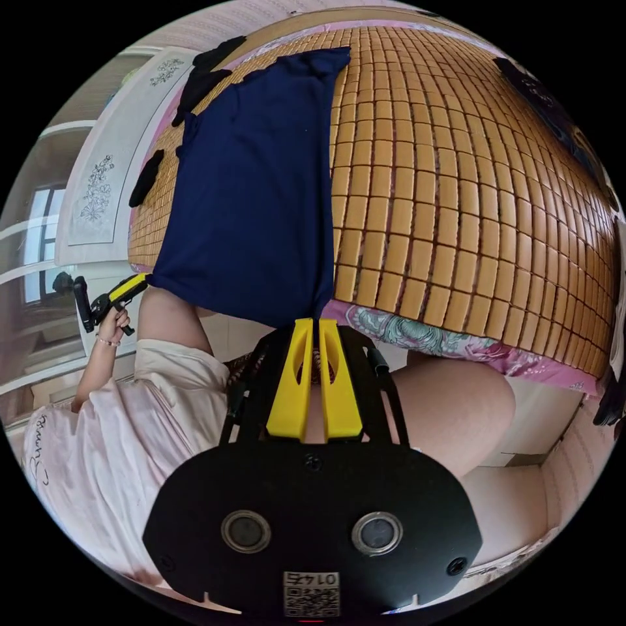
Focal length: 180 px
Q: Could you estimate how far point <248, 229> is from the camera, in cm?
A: Looks like 23 cm.
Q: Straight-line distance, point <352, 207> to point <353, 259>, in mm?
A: 57 mm
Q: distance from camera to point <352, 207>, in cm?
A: It's roughly 17 cm from the lens.
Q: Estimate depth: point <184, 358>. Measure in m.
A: About 0.33 m.
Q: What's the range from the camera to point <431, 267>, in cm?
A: It's about 15 cm away.
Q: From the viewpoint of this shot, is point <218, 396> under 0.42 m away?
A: Yes
